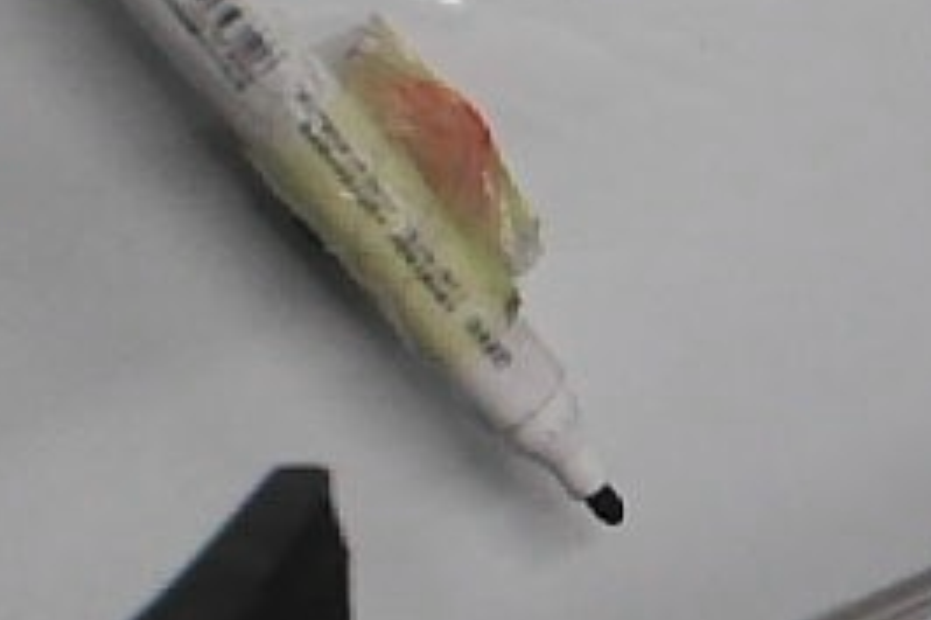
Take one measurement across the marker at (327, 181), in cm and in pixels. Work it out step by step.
Real size ≈ 1.7 cm
Endpoints: (294, 210), (385, 133)
Size in pixels = √((385 − 294)² + (210 − 133)²) = 119 px
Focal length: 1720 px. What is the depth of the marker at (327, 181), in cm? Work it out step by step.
Depth = focal length × real size ÷ size in pixels = 1720 × 1.7 ÷ 119 = 24.6 cm
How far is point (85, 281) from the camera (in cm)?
26.1
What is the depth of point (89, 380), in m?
0.264
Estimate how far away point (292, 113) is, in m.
0.238
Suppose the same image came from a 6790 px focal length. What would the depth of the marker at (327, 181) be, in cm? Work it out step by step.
Depth = focal length × real size ÷ size in pixels = 6790 × 1.7 ÷ 119 = 97.0 cm
